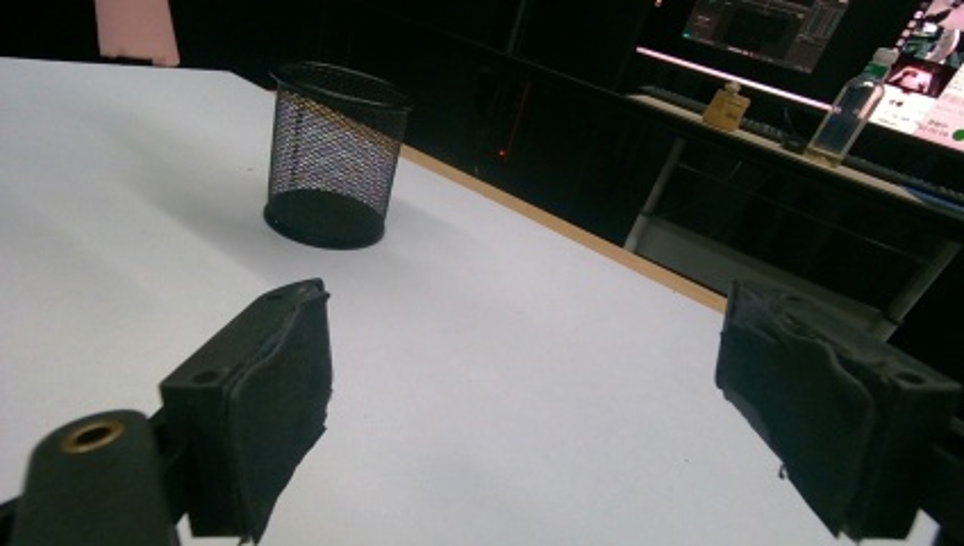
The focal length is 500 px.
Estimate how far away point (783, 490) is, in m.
0.24
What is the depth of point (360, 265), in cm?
31.7
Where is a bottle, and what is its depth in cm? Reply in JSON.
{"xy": [844, 119], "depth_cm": 109.5}
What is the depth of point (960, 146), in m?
1.25
